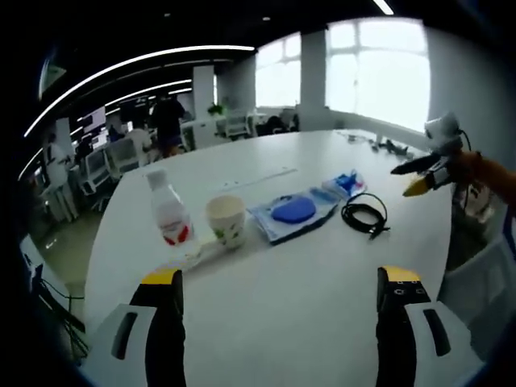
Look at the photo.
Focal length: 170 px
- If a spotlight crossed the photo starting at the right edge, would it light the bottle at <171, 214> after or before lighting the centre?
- after
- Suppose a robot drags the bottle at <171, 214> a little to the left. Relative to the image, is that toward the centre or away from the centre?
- away from the centre
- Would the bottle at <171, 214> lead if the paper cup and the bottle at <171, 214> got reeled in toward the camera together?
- yes
